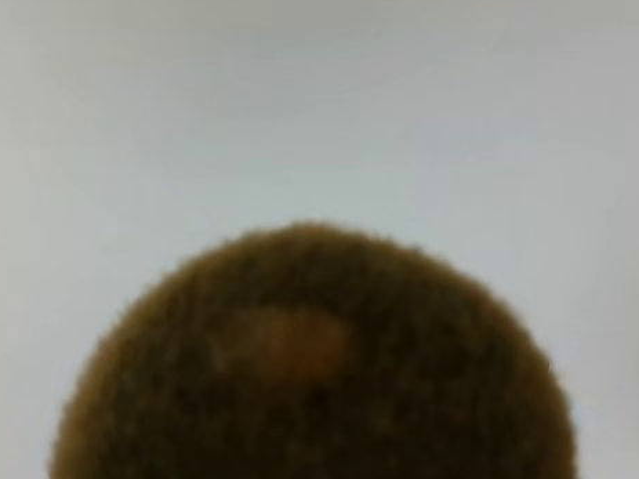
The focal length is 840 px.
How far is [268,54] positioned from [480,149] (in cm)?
5.9

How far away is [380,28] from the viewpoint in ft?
0.638

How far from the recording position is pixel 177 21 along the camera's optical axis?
7.51 inches

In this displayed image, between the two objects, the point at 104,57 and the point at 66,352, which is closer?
the point at 104,57

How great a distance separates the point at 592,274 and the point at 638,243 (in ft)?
0.046

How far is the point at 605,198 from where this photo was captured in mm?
224

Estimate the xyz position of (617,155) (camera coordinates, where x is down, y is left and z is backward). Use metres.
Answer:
(-0.021, -0.074, -0.217)

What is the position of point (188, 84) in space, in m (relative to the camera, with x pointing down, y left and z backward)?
(-0.037, 0.031, -0.199)

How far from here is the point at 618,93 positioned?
208 mm

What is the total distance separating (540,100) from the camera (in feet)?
0.680

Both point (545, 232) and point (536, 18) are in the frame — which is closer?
point (536, 18)

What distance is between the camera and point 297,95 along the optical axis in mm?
203

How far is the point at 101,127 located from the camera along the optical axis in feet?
0.669

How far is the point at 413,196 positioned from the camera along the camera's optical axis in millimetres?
220

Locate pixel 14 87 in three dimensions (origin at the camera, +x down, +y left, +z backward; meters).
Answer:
(-0.036, 0.072, -0.197)

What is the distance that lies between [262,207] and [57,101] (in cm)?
5.7

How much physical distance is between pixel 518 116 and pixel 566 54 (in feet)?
0.058

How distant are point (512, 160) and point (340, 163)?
4.3 centimetres

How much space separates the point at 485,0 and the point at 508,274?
77 mm

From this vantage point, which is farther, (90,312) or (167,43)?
(90,312)

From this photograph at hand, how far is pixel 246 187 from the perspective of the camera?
0.215 meters
